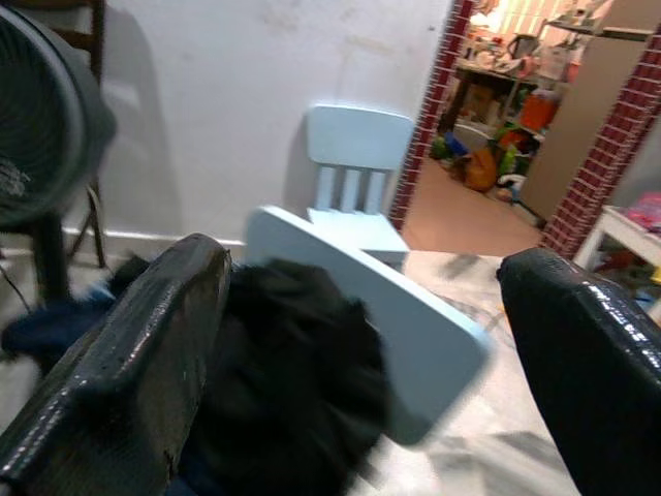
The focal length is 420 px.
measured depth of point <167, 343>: 66 mm
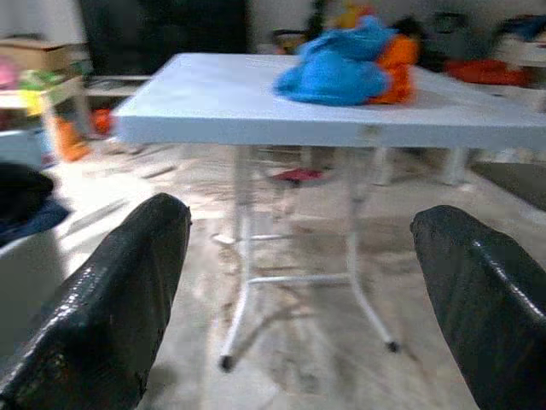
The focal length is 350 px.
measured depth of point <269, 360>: 965 mm
